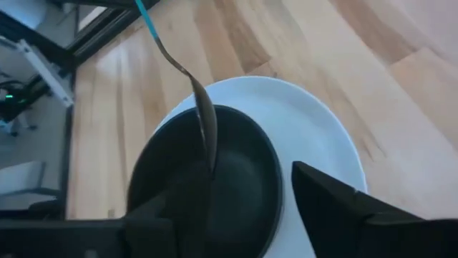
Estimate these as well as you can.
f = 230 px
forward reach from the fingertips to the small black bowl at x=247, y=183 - 10.7 cm
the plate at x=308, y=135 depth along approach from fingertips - 12.4 cm
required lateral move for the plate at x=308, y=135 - right
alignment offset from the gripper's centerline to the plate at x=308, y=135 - 6.9 cm to the right, then 3.2 cm down
